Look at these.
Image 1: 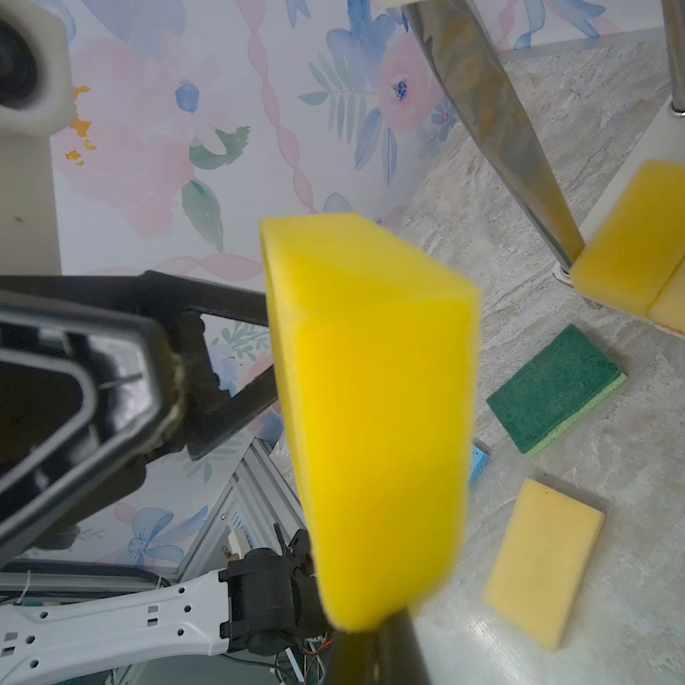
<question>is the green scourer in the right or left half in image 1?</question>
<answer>right</answer>
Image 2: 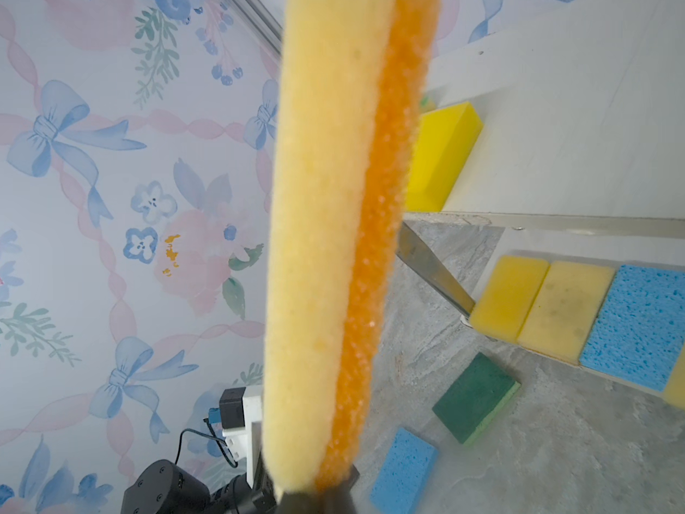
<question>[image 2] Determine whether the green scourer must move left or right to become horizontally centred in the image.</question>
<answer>left</answer>
